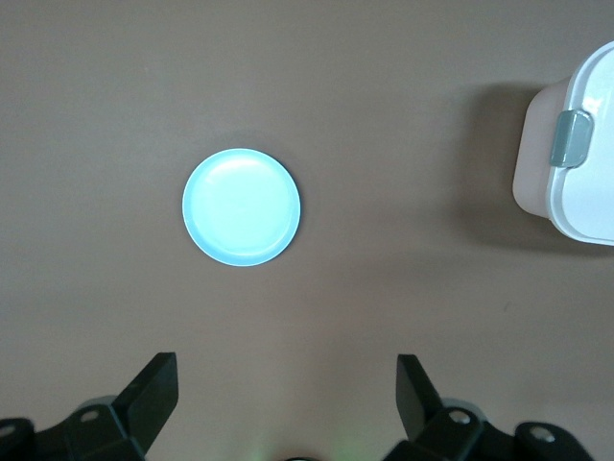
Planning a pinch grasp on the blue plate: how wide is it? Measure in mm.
roughly 186 mm
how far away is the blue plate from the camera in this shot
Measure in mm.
roughly 596 mm
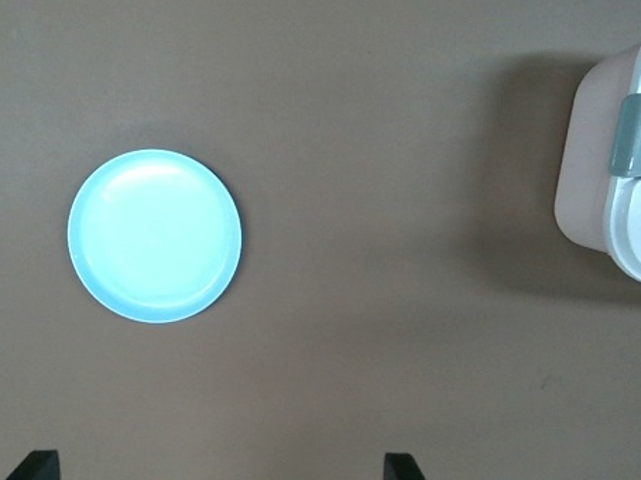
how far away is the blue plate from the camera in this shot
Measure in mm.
roughly 596 mm
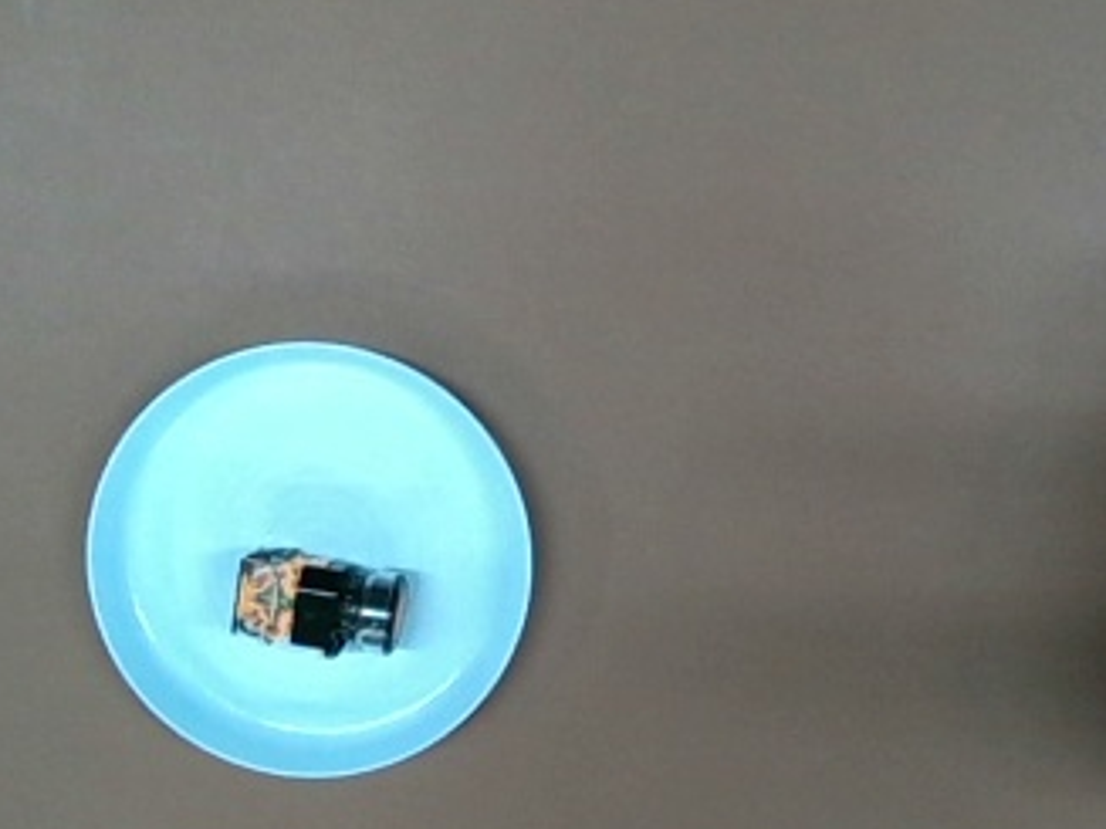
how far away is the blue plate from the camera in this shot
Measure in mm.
roughly 557 mm
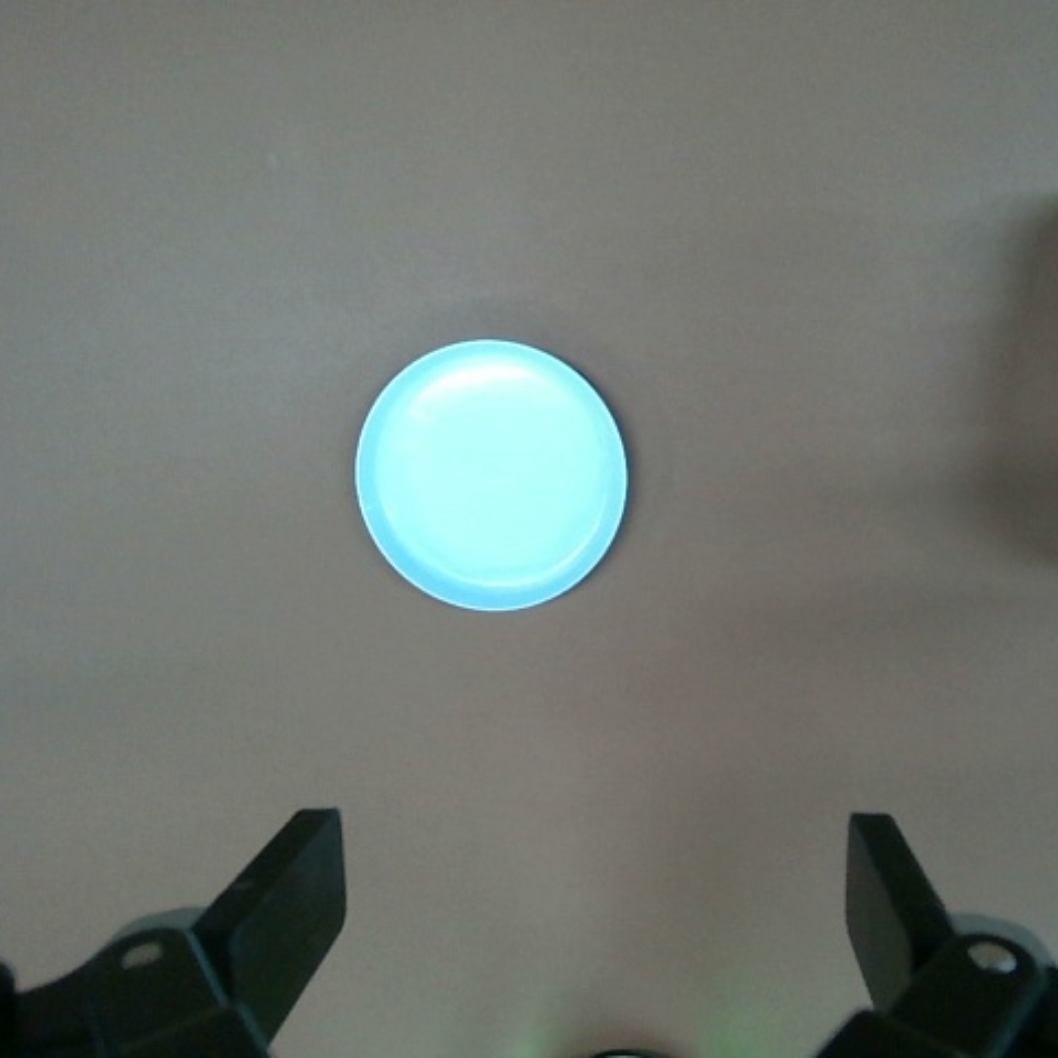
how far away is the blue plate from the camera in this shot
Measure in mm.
roughly 596 mm
